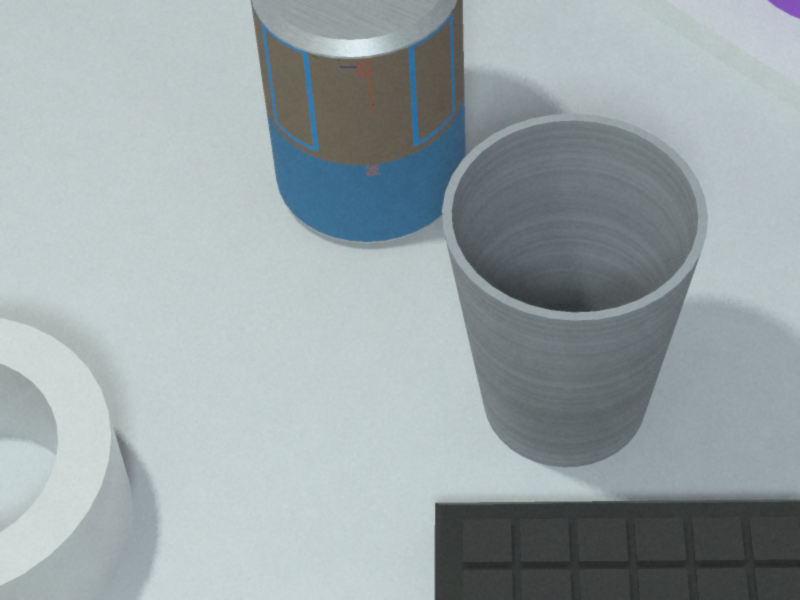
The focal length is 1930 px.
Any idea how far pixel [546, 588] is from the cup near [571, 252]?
0.120m.
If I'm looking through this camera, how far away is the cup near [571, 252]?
0.673m.
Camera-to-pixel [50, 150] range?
0.770m.
